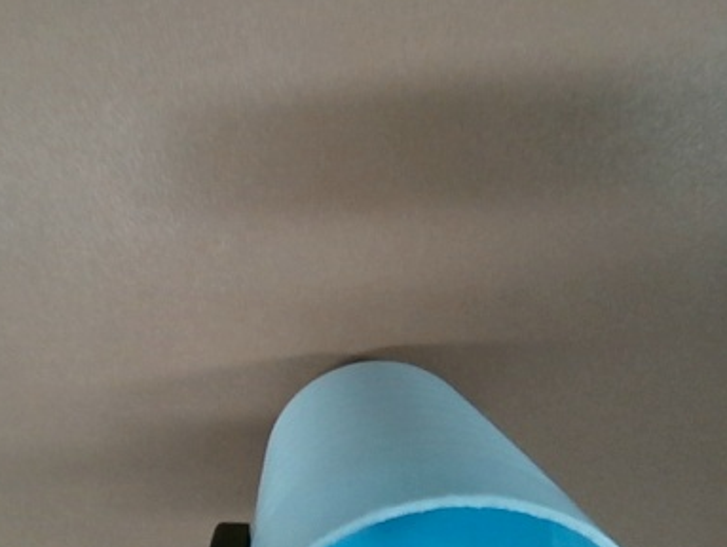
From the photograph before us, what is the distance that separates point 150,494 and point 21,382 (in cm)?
4.9

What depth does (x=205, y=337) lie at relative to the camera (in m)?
0.200

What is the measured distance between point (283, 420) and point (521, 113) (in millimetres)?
101

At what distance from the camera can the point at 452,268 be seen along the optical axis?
20.1 centimetres

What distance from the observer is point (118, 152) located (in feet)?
0.629

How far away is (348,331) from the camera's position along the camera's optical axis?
7.94 inches

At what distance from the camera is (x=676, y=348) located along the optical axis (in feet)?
0.679

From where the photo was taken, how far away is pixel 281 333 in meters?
0.201

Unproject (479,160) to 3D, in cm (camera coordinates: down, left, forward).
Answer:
(-2.9, -3.0, 19.7)

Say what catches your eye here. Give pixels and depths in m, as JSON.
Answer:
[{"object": "blue cup", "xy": [409, 475], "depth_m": 0.123}]

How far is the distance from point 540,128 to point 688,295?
6.1cm

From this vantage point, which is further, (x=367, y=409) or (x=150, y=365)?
(x=150, y=365)

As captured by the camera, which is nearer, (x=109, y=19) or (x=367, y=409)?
(x=367, y=409)

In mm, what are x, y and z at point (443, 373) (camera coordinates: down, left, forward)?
(28, -22, 205)

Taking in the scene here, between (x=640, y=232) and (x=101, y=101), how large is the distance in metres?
0.146

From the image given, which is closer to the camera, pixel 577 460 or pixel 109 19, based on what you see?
pixel 109 19

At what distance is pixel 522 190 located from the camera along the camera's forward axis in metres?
0.199

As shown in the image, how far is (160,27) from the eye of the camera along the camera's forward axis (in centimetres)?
18.8
